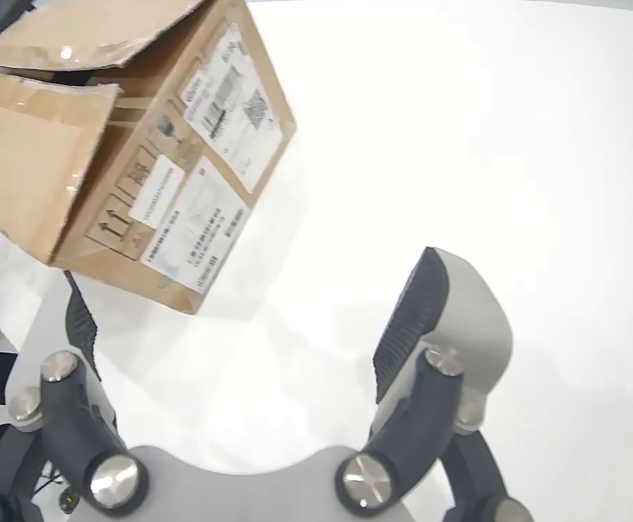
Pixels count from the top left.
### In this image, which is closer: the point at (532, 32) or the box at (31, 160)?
the box at (31, 160)

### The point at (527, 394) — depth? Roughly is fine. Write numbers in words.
ten inches

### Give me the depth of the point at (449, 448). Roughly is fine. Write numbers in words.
four inches

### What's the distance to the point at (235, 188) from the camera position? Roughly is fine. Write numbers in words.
thirteen inches

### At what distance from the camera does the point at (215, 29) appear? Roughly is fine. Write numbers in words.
nine inches

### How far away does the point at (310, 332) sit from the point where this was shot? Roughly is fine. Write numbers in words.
twelve inches

